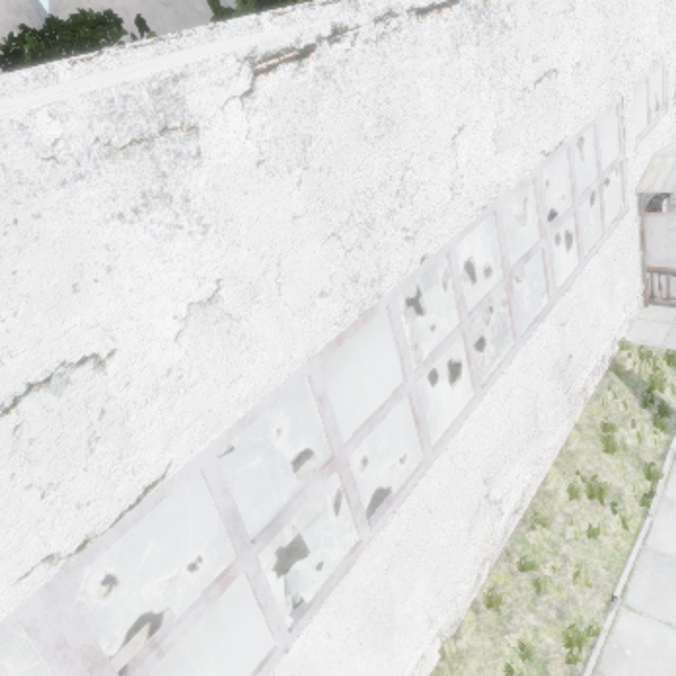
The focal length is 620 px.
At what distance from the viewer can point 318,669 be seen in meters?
6.91

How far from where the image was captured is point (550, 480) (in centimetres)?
1081

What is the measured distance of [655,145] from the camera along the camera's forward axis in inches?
528

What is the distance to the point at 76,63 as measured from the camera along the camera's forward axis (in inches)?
840

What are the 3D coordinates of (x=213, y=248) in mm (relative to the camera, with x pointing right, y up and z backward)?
(-963, 729, -4929)

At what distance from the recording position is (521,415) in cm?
981

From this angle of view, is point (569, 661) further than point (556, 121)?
No

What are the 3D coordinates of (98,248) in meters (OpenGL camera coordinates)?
(-1.58, 0.62, -4.26)

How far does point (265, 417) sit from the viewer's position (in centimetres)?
1284

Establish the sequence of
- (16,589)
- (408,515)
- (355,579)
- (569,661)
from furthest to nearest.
1. (569,661)
2. (408,515)
3. (355,579)
4. (16,589)

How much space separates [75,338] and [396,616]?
5447 mm

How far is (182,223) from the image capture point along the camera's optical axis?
15.4ft

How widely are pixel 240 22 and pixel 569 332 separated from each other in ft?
63.0

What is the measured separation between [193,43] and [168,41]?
116 cm

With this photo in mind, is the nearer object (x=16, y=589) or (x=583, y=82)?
(x=16, y=589)

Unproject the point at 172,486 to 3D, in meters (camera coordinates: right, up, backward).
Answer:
(-1.25, -1.09, -5.15)

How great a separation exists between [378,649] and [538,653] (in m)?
2.35

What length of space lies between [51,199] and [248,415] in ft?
8.03

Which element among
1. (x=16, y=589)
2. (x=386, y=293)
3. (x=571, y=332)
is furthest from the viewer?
(x=571, y=332)

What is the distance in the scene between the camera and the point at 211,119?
4.68 metres

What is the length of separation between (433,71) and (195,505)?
9254mm

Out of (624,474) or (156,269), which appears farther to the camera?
(624,474)

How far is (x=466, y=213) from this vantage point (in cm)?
766
